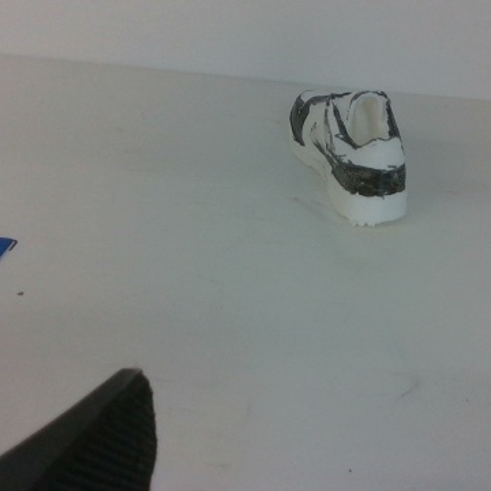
Is the shoe located at x=347, y=145 inside 6 inches of the manipulator's finger tips? Answer: nope
